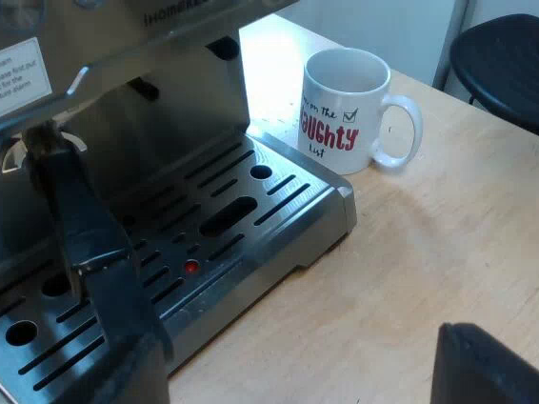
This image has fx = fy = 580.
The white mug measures 109 mm across.
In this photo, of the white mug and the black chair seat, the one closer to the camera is the white mug.
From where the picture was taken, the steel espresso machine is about 441 mm away.
